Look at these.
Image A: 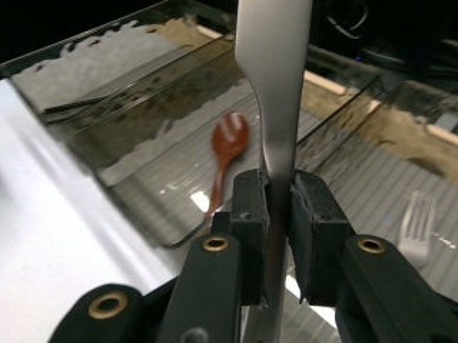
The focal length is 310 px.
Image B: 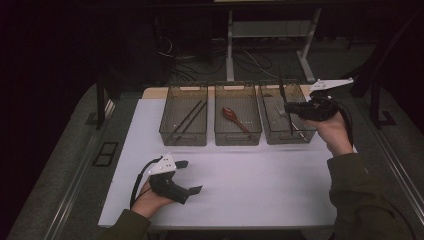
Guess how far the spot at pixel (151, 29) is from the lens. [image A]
47.2 centimeters
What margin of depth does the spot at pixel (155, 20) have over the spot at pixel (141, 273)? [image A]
20.5 centimeters
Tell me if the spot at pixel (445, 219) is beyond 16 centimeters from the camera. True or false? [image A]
True
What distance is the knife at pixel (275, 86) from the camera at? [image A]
8.4 centimeters
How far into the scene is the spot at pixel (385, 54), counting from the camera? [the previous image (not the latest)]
156.1 centimeters
